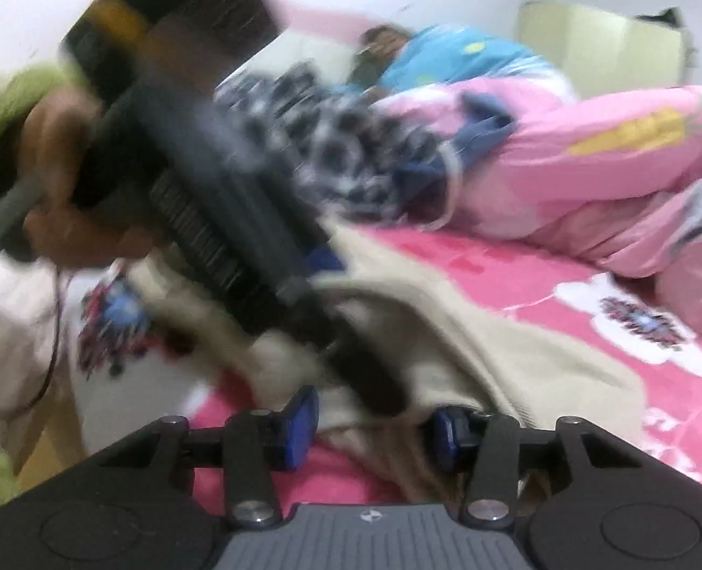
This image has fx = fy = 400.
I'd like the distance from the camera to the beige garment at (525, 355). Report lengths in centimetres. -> 23.6 centimetres
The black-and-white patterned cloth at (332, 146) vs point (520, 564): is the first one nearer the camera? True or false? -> false
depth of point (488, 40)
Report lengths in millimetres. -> 991 millimetres
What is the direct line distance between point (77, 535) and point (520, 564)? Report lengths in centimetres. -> 6.3 centimetres
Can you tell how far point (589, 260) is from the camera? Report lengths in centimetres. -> 57.7 centimetres
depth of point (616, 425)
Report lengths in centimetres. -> 17.7 centimetres
